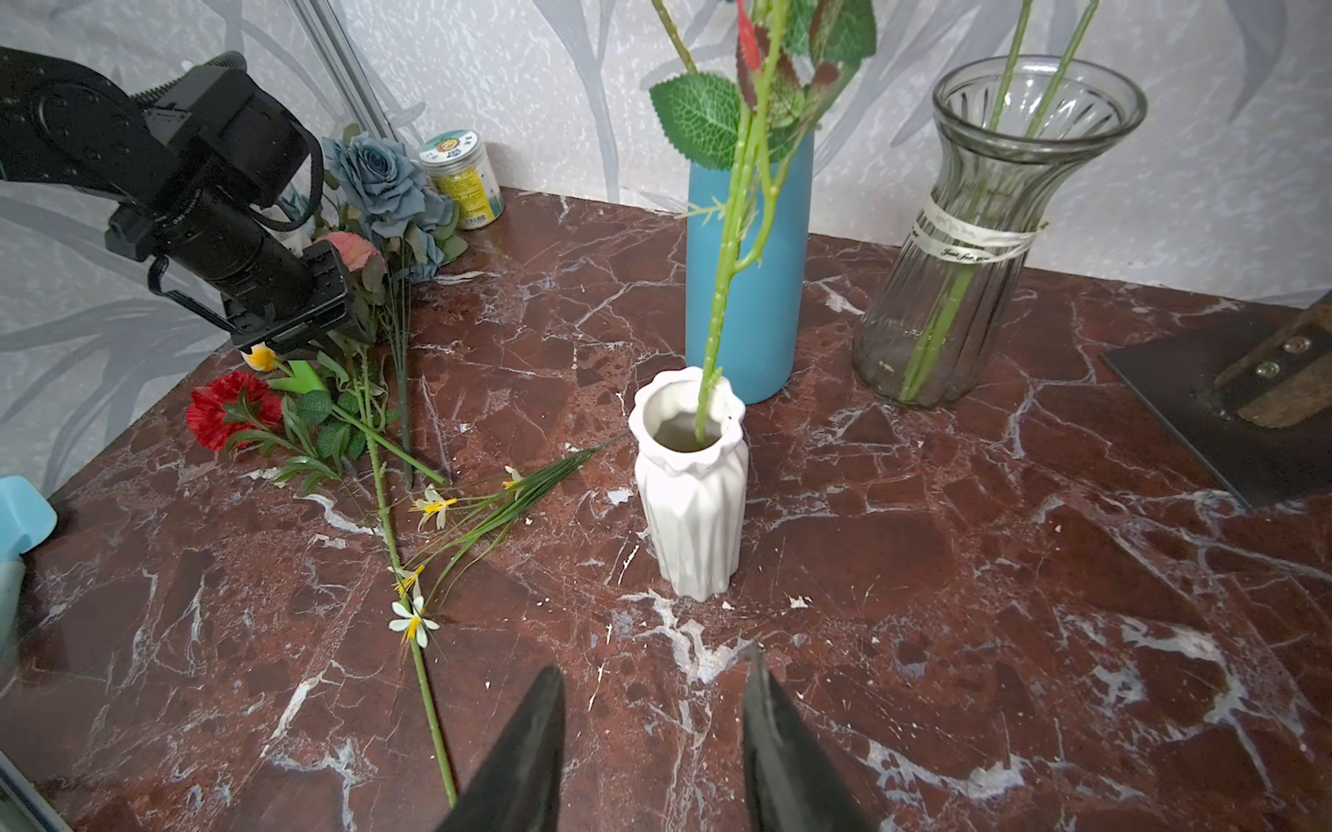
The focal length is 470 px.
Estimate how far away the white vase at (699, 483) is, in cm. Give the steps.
Actual size ≈ 5.3 cm
Edges: (638, 489), (747, 480)
Apparent size = √((747 - 638)² + (489 - 480)²) = 109 px
Depth = focal length × actual size / apparent size = 470 × 5.3 / 109 = 22.9 cm
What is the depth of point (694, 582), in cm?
30.9
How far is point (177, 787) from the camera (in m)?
0.316
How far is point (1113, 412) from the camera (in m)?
0.386
